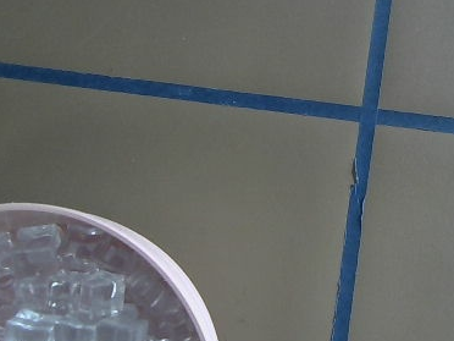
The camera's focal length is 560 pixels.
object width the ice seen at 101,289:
2.5 centimeters
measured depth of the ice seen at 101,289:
31.6 centimeters
